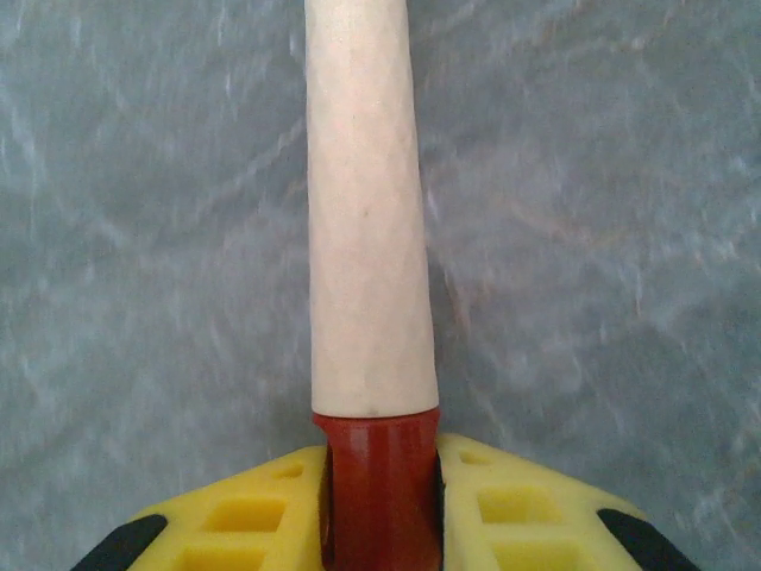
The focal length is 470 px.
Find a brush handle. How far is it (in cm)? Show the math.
Pixel: (373, 371)
Edges: (310, 209), (421, 207)
Size in pixels = √((421 − 310)² + (209 − 207)²) = 111 px
True size ≈ 2.0 cm
Depth = focal length × true size ÷ size in pixels = 470 × 2.0 ÷ 111 = 8.5 cm
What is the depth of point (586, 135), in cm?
10.6
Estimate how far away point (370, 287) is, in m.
0.079
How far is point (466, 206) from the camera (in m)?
0.106
